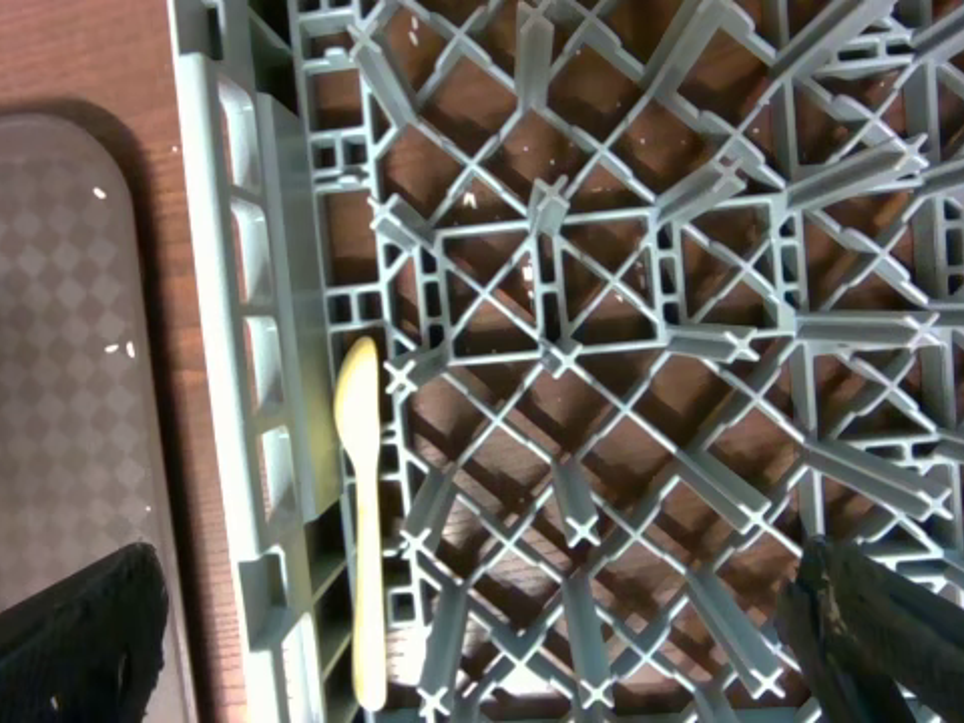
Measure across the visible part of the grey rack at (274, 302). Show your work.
Actual span ≈ 25.1 cm
Opposite edges: (642, 61), (642, 669)
Span in the image = 669 − 61 = 608 px
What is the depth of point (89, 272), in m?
0.305
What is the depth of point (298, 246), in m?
0.263
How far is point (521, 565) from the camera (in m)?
0.299
